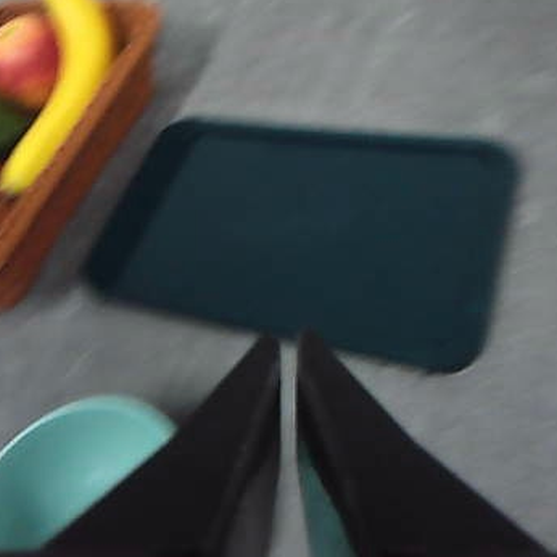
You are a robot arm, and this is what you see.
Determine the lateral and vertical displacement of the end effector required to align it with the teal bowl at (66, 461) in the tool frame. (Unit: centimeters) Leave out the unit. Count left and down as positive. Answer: +11.6, +20.6
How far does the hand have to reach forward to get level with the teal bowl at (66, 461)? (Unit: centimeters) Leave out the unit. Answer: 20.2
